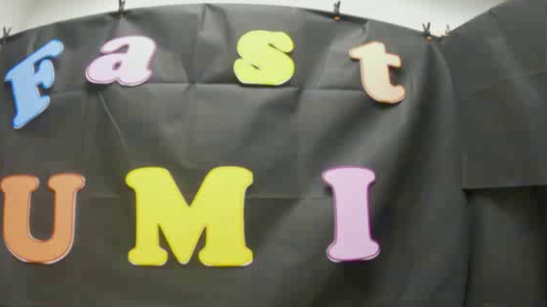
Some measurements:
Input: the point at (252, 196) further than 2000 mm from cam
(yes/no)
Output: no
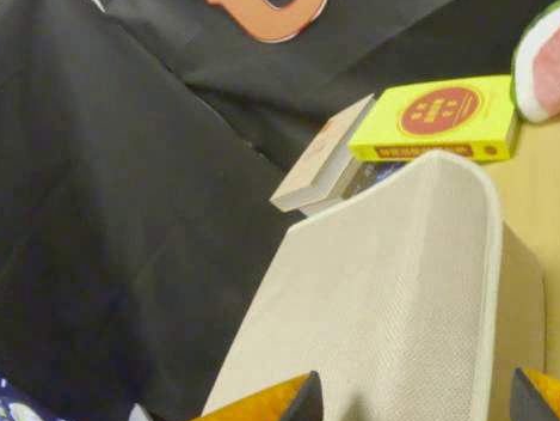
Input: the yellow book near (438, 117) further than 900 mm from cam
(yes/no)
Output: no
